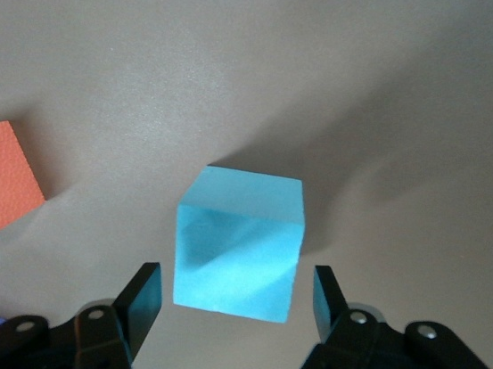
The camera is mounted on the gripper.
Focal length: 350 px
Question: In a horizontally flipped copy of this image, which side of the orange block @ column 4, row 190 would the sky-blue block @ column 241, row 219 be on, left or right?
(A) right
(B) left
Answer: B

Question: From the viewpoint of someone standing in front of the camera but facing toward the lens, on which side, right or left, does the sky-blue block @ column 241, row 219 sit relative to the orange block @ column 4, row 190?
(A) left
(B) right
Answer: A

